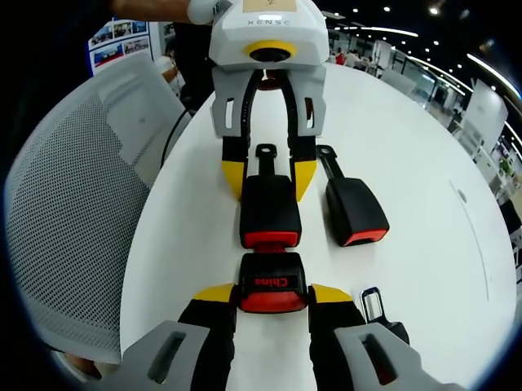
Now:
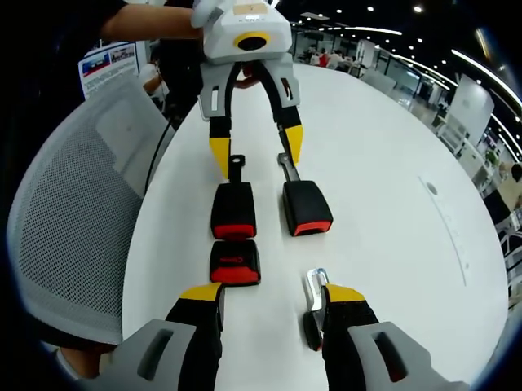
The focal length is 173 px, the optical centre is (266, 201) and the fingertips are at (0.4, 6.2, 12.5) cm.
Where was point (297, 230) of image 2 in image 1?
[349, 240]
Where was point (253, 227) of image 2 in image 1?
[297, 235]
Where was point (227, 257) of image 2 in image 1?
[264, 276]
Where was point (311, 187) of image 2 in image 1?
[359, 187]
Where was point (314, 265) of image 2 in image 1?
[366, 283]
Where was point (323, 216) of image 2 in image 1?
[380, 223]
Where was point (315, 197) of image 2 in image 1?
[366, 199]
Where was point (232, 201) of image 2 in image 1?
[265, 200]
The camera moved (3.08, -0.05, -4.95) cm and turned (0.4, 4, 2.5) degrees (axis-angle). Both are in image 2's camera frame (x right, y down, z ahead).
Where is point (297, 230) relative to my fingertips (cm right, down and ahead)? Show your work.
Same point in image 1: (349, 240)
Lens distortion: too large to triangulate
Depth by eye ≈ 19.6 cm
Right of the camera = (x − centre x) × depth / focal length = (297 − 266) × 19.6 / 173 = 3.5 cm
Down from the camera = (y − centre y) × depth / focal length = (230 − 201) × 19.6 / 173 = 3.3 cm
Offset = (right, down, depth) − fingertips = (3.5, 3.3, 19.6) − (0.4, 6.2, 12.5) = (3.1, -2.9, 7.1) cm
Would closing now pinch that exact spot? no
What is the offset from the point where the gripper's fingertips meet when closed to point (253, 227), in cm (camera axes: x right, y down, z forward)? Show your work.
Same point in image 1: (297, 235)
Lens distortion: small
Corrected for the turn = (297, 235) rotated by (-0.4, -4, -2.5) degrees = (286, 235)
Disparity in x = 286 − 253 = 33 px
Pixels from centre = 286 − 266 = 20 px
Depth = (focal length × move right − pixels from centre × move ahead) / disparity = (173 × 3.08 − 20 × (-4.95)) / 33 = (532.84 − (-99)) / 33 = 631.84 / 33 = 19.1 cm
Right of the camera = (x − centre x) × depth / focal length = (253 − 266) × 19.1 / 173 = -1.4 cm
Down from the camera = (y − centre y) × depth / focal length = (227 − 201) × 19.1 / 173 = 2.9 cm
Offset = (right, down, depth) − fingertips = (-1.4, 2.9, 19.1) − (0.4, 6.2, 12.5) = (-1.8, -3.3, 6.6) cm
Would closing now pinch that exact spot? no
